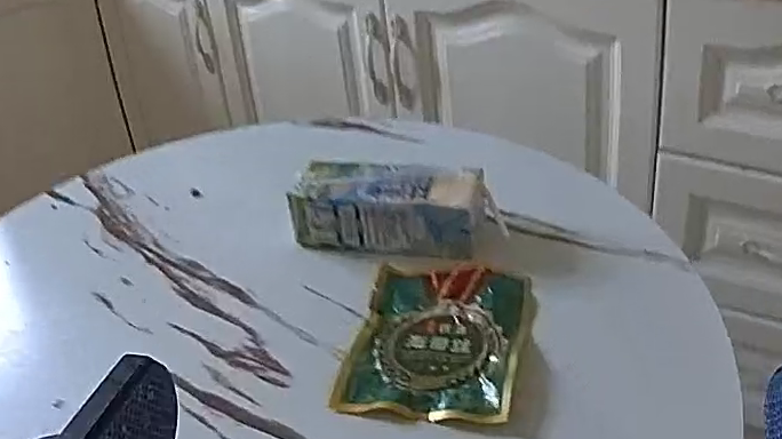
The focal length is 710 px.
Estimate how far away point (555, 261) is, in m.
0.438
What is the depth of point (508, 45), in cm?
93.9
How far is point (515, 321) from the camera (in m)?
0.385
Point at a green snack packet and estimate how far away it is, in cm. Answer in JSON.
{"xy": [437, 349], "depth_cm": 36.9}
